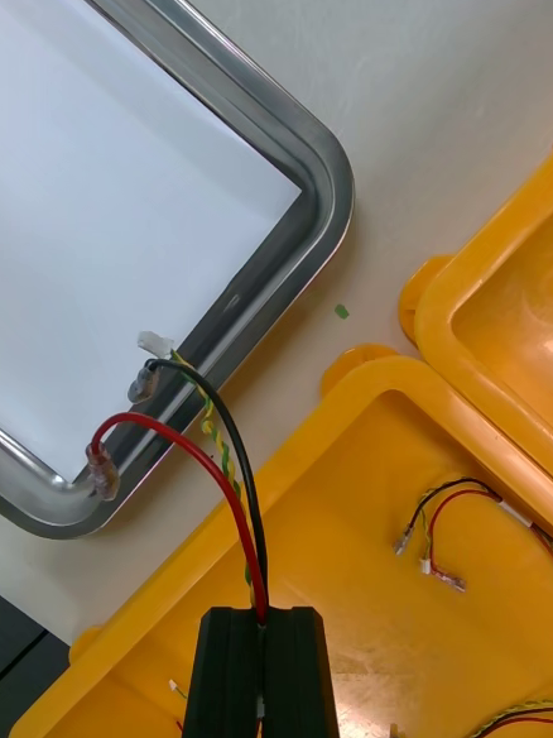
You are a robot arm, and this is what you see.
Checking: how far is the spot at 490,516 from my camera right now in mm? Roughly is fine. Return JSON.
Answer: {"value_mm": 290}
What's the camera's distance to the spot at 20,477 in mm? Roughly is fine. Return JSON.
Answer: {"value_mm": 280}
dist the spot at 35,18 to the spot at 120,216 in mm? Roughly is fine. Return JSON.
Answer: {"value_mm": 98}
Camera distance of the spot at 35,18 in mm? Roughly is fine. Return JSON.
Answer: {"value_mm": 236}
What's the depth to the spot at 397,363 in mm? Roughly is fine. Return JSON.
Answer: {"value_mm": 205}
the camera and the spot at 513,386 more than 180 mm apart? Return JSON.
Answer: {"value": true}
